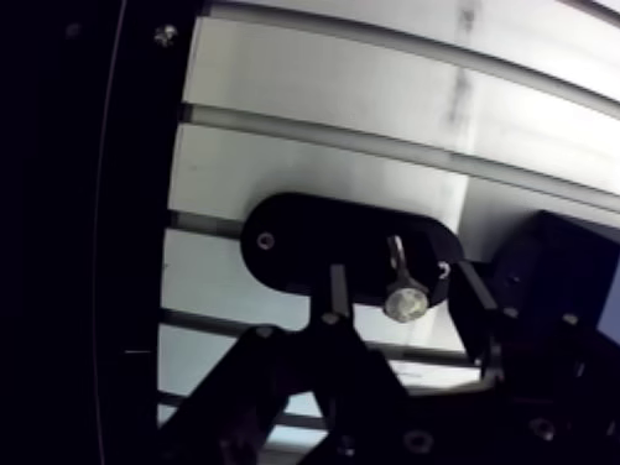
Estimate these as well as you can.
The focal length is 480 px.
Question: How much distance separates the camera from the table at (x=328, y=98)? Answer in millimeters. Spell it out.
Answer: two hundred six millimetres

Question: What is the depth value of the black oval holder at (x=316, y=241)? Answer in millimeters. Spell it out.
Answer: two hundred ten millimetres

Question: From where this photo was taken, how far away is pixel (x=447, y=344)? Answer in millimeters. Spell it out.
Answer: two hundred thirty-six millimetres

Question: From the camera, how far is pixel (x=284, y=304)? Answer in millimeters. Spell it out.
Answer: two hundred twenty-eight millimetres

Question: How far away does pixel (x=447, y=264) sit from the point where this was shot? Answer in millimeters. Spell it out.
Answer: two hundred six millimetres

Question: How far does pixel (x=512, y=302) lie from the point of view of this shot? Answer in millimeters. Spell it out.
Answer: two hundred seventeen millimetres

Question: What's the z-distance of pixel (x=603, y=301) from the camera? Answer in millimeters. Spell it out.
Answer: one hundred fifty-nine millimetres

